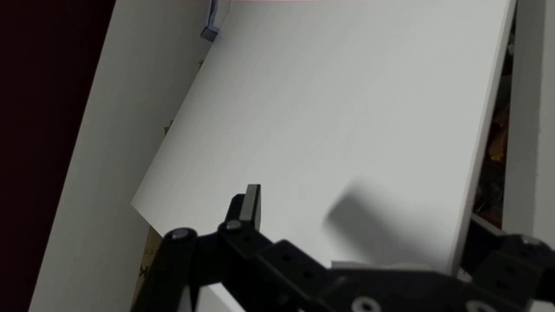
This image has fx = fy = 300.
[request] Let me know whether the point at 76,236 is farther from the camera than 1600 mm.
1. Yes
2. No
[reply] 2
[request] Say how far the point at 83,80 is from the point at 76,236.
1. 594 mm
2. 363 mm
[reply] 1
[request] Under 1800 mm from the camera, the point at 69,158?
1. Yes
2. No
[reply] 1
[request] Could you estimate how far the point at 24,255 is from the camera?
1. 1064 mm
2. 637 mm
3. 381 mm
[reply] 1
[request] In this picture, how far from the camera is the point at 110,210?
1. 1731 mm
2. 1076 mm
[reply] 2
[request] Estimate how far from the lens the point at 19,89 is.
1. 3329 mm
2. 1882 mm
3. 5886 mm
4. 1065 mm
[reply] 4
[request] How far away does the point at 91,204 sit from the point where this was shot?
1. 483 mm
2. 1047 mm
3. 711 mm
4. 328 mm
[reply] 2
